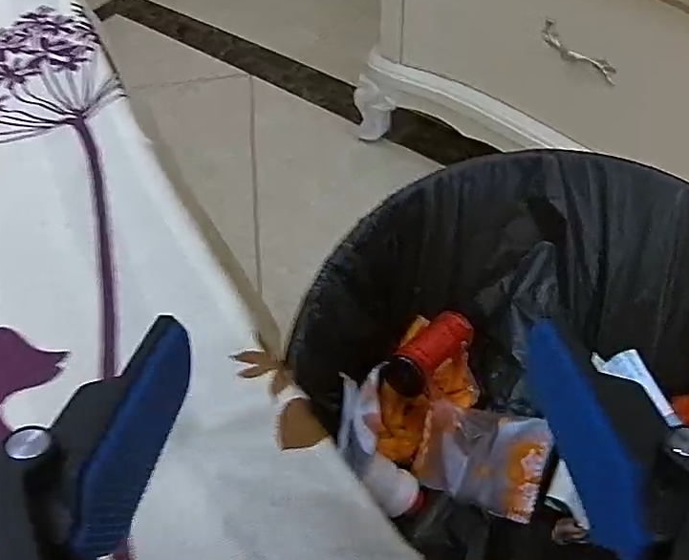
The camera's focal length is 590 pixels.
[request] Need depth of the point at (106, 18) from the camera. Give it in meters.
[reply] Roughly 1.420 m from the viewpoint.
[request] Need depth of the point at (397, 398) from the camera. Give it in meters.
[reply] About 0.298 m.
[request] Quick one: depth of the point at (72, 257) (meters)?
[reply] It's roughly 0.176 m from the lens.
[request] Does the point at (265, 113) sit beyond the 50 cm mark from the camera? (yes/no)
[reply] yes
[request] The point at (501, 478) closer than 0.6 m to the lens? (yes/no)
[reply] yes
